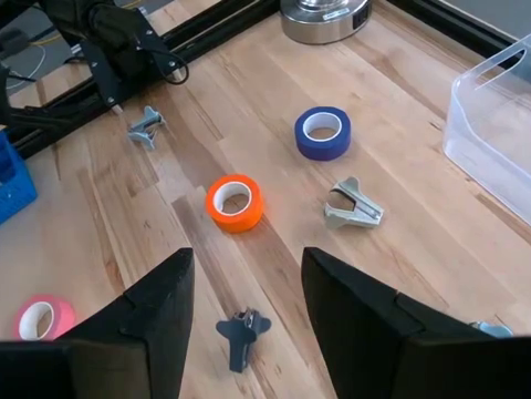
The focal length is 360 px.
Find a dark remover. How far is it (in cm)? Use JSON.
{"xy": [239, 331], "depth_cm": 30.8}
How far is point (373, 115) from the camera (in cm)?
42.6
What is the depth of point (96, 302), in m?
0.41
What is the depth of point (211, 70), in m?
0.55
